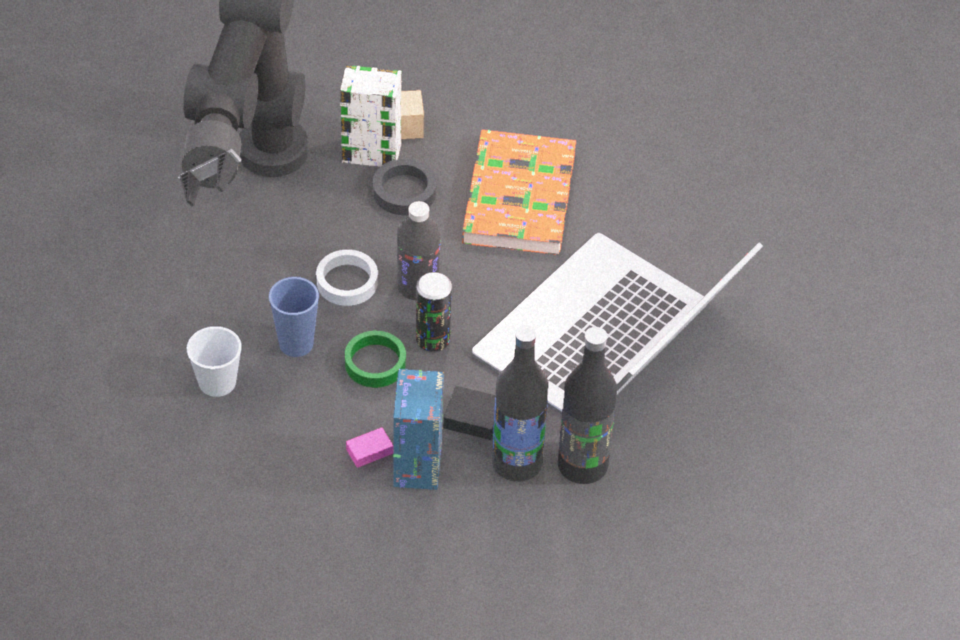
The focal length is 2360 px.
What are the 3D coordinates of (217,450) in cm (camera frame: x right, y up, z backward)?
(-39.2, -19.5, -351.7)

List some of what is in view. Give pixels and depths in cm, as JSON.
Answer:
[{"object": "box", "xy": [470, 413], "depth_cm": 354.0}]

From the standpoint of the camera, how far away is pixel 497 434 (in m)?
3.438

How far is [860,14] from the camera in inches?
164.17

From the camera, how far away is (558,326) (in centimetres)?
367.4

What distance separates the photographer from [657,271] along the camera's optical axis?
375.3cm

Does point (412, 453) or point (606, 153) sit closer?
point (412, 453)

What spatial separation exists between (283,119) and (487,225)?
369 millimetres

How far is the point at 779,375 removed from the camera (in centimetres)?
363.9

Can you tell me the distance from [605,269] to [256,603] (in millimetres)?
816

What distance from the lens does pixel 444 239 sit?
3801 millimetres

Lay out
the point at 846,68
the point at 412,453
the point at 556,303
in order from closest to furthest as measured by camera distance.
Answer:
1. the point at 412,453
2. the point at 556,303
3. the point at 846,68

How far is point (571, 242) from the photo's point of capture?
149.76 inches

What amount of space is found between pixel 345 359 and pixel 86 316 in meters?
0.420

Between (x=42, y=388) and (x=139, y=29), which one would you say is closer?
(x=42, y=388)

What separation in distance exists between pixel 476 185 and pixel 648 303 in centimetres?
35.8

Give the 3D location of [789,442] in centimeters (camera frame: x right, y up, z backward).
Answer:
(46.7, -18.5, -355.6)

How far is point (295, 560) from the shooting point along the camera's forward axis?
339.5 centimetres
